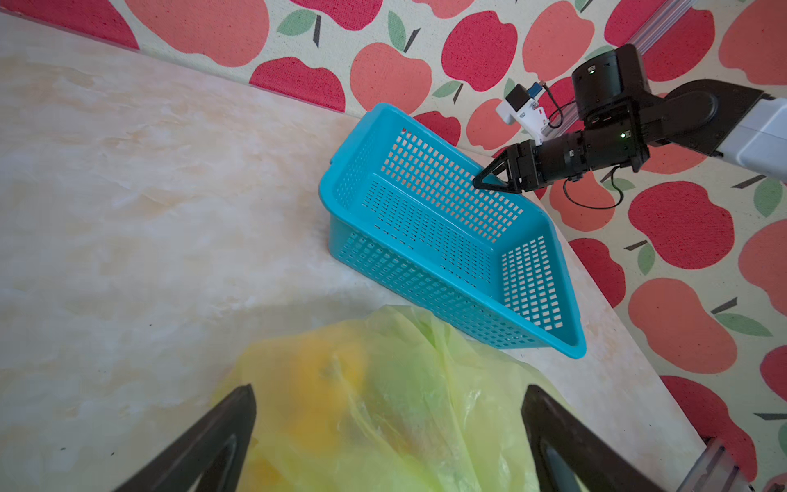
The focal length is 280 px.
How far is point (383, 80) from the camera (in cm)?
57.7
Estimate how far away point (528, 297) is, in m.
0.418
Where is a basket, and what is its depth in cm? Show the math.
Pixel: (425, 285)
Endpoints: (332, 159), (584, 333)
Size in pixels = sqrt((584 - 332)**2 + (333 - 159)**2) = 306 px
Physical size ~ 35.0 cm
Distance from the camera = focal length * physical size / size in pixels = 280 * 35.0 / 306 = 32.0 cm
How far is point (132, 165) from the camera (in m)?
0.303
